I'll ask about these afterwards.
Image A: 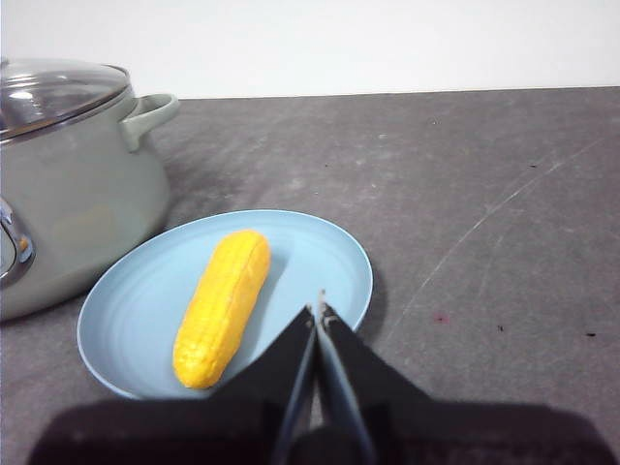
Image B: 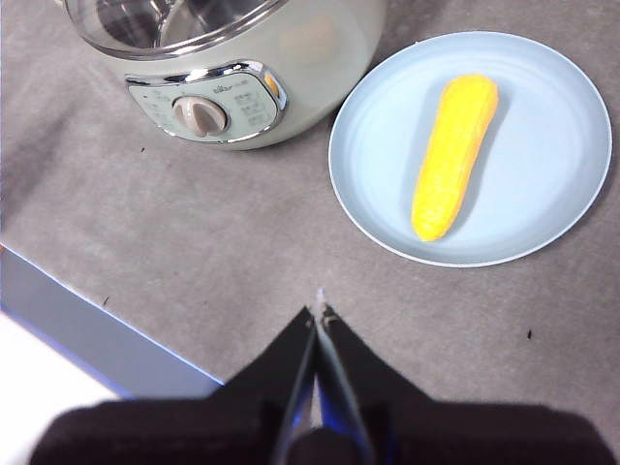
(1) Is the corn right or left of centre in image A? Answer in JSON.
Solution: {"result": "left"}
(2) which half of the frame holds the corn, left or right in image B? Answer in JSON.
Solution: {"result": "right"}
